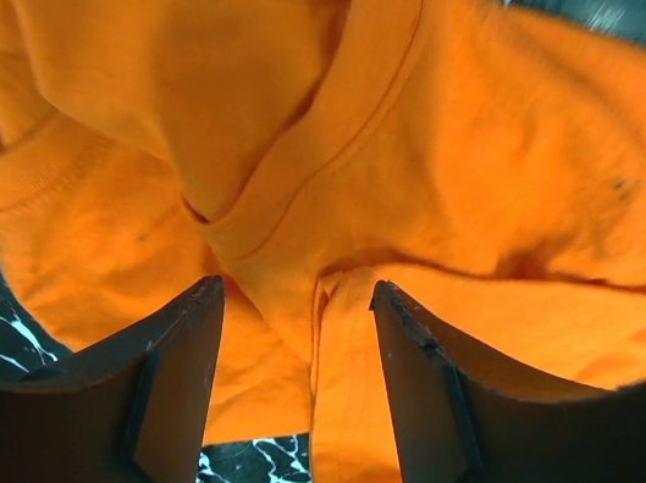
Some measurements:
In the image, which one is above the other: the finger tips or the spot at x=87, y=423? The finger tips.
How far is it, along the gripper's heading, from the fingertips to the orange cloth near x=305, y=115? Roughly 2.2 centimeters.
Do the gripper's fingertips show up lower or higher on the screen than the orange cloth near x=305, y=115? Lower.
